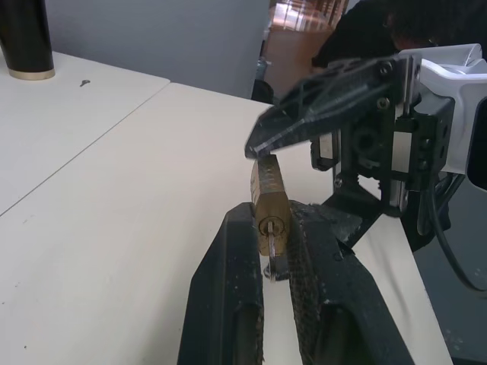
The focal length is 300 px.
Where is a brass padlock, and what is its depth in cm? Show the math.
Position in the image: (268, 199)
Edge pixels: (263, 157), (278, 256)
Size in the image = √((278 - 263)² + (256 - 157)²) = 100 px
Physical size ≈ 3.3 cm
Distance = focal length × physical size / size in the image = 300 × 3.3 / 100 = 9.9 cm
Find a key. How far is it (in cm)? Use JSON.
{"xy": [272, 254], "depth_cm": 9.2}
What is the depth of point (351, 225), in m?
0.141
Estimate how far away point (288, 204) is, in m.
0.091
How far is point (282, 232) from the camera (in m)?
0.092
